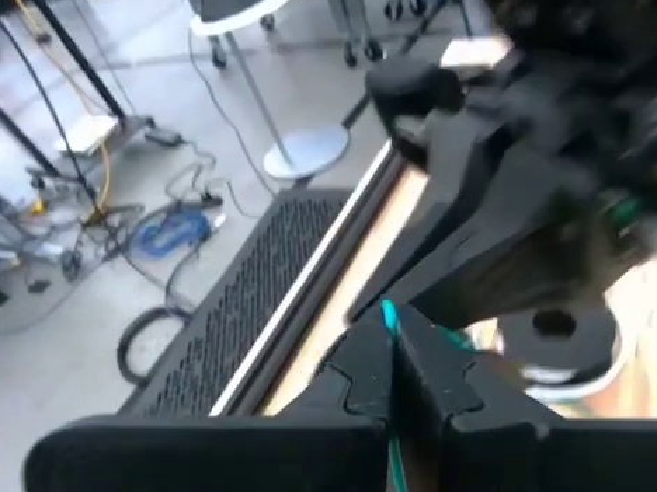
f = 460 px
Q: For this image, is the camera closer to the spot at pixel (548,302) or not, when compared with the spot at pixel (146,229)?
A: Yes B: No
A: A: Yes
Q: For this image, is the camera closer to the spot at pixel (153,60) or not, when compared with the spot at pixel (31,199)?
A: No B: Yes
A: A: No
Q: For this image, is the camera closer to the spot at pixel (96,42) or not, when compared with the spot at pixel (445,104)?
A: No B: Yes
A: A: No
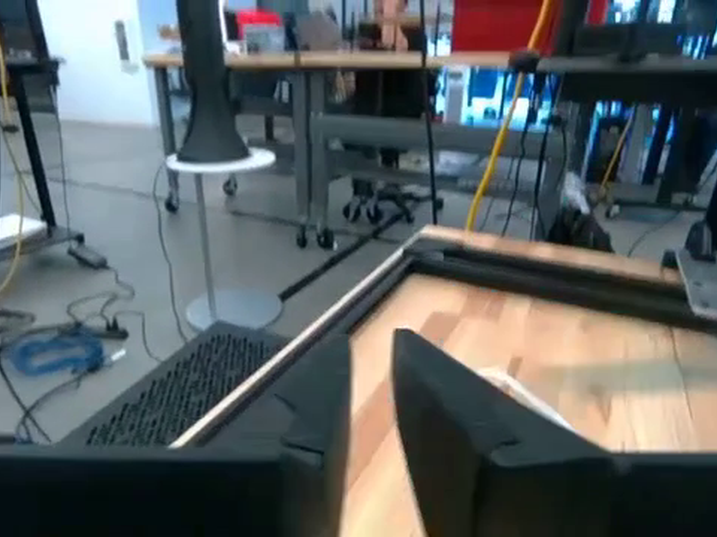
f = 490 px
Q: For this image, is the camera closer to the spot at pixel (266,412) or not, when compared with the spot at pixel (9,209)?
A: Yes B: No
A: A: Yes
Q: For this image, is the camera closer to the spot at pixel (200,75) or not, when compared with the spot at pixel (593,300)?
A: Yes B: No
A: B: No
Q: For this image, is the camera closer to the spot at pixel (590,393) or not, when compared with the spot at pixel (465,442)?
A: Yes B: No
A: B: No
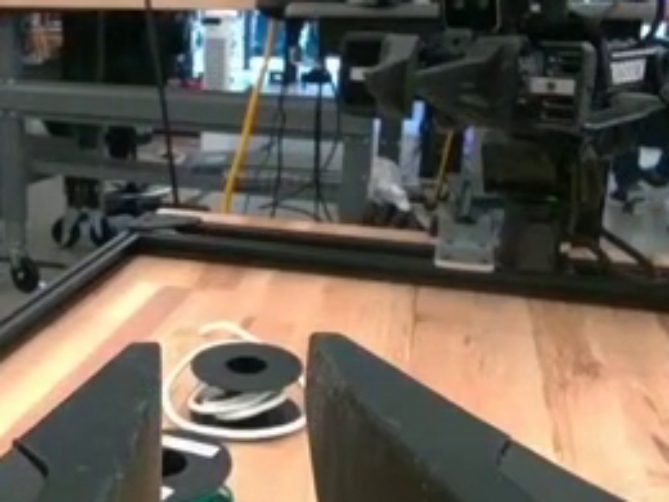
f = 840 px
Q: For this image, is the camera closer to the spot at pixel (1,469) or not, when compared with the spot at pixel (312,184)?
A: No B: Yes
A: B: Yes
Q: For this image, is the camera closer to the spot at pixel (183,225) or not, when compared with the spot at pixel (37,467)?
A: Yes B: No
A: B: No
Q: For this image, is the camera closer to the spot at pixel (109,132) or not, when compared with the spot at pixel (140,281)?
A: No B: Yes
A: A: No
